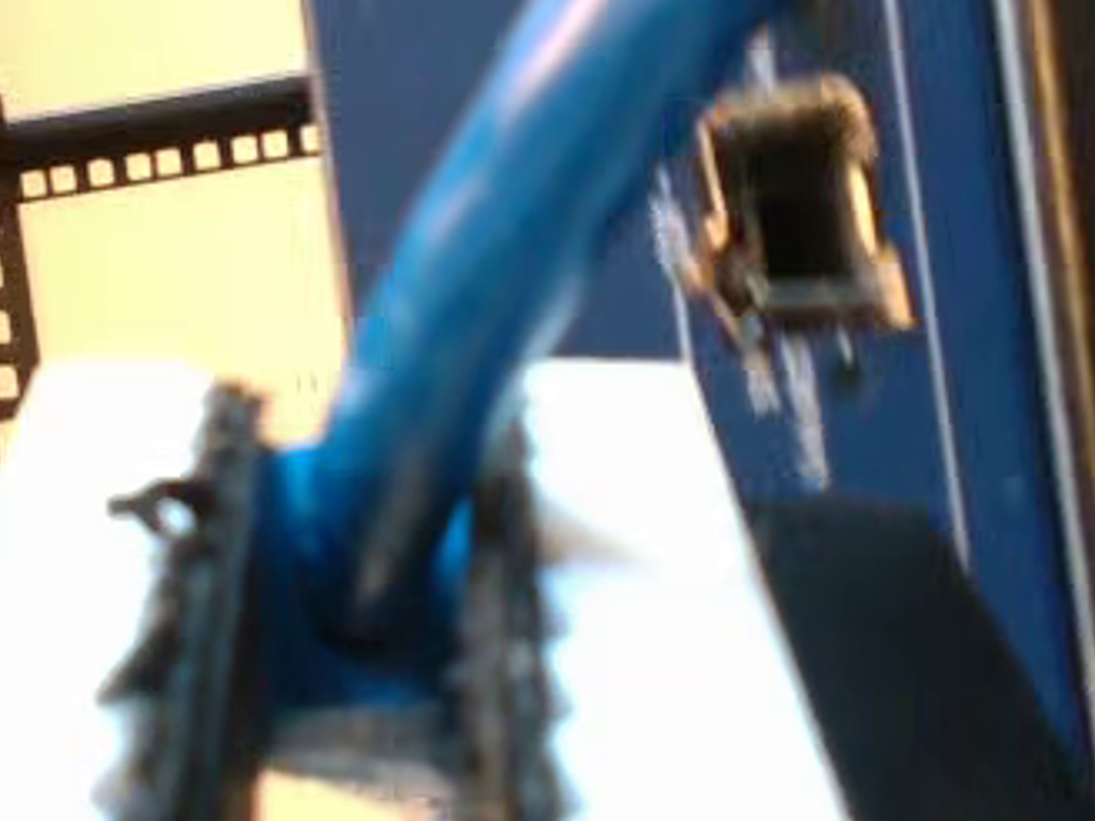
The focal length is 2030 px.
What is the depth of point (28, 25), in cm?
246.0
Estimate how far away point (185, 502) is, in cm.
9.2
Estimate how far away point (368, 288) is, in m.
0.14
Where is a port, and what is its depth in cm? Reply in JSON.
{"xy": [799, 255], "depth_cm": 13.5}
